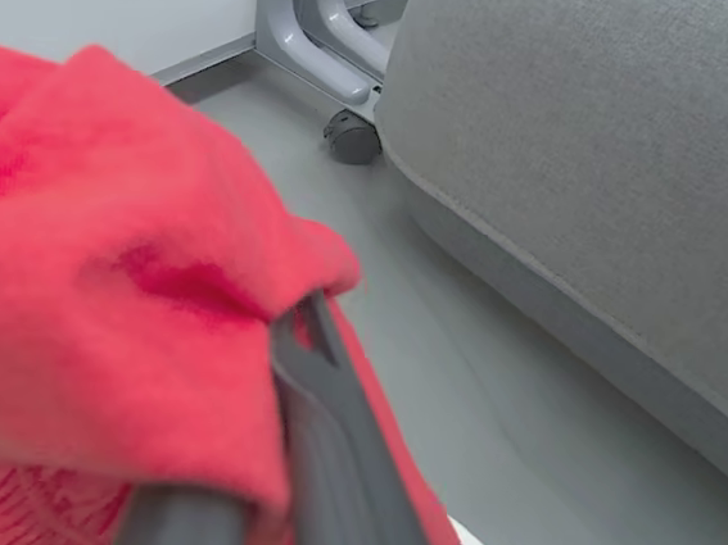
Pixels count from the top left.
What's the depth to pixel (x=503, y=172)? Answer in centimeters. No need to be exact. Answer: approximately 45 centimeters
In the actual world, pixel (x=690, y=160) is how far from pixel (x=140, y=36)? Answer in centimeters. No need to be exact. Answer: approximately 47 centimeters
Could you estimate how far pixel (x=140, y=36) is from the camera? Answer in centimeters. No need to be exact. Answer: approximately 56 centimeters
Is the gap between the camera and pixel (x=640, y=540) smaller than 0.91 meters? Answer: yes
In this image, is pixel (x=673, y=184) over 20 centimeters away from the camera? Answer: yes
